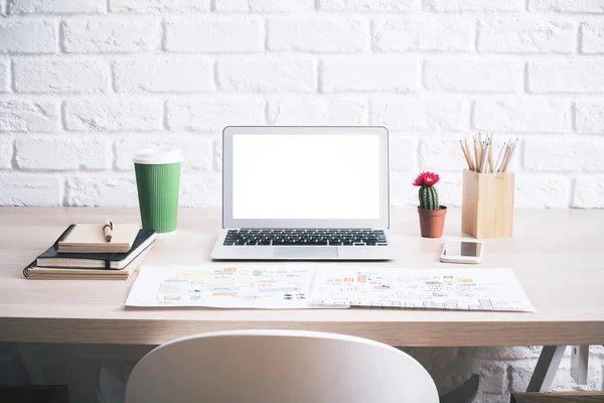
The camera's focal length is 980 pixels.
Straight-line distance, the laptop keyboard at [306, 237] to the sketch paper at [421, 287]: 0.3 m.
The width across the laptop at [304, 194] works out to 0.3 m.
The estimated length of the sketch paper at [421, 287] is 0.3 m.
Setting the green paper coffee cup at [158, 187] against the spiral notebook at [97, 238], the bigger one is the green paper coffee cup.
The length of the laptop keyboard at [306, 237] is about 0.3 m.
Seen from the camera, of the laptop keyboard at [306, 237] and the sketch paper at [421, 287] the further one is the laptop keyboard.
